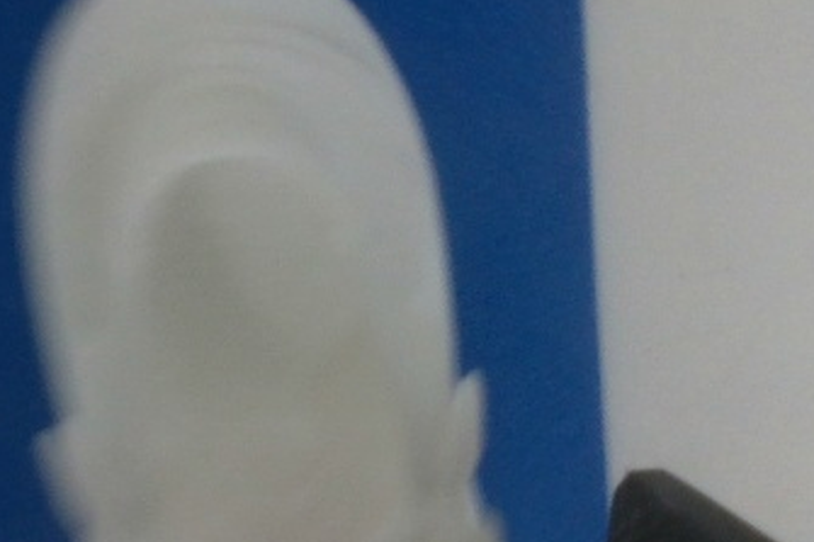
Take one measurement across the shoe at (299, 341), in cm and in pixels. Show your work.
Actual size: about 5.8 cm
Edges: (49, 375), (454, 321)
Apparent size = sqrt((454 - 49)^2 + (375 - 321)^2) = 409 px
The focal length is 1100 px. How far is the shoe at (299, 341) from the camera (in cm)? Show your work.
Depth = focal length * actual size / apparent size = 1100 * 5.8 / 409 = 15.6 cm
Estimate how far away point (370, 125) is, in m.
0.147
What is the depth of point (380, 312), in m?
0.152
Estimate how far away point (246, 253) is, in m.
0.149
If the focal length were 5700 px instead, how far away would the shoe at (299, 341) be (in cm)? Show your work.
Depth = focal length * actual size / apparent size = 5700 * 5.8 / 409 = 80.8 cm
